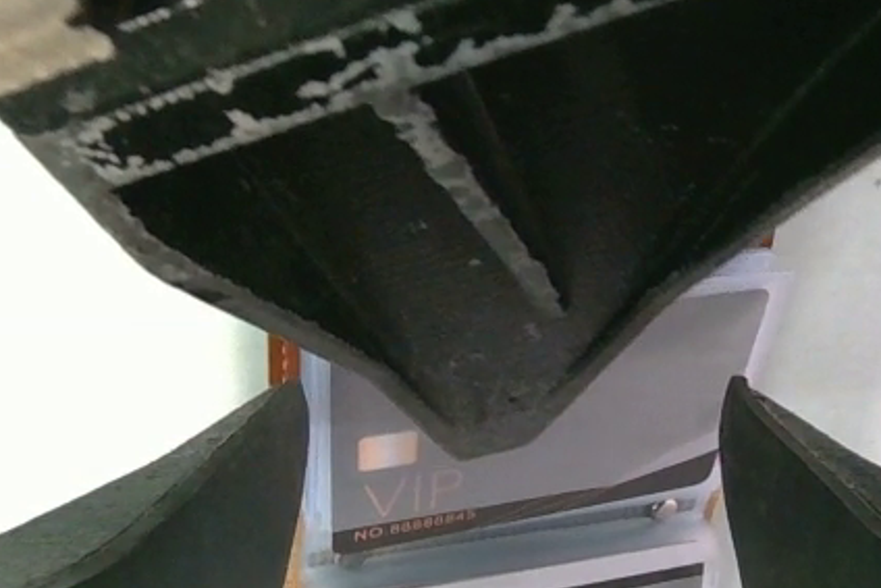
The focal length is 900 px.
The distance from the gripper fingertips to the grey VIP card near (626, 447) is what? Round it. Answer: 5 centimeters.
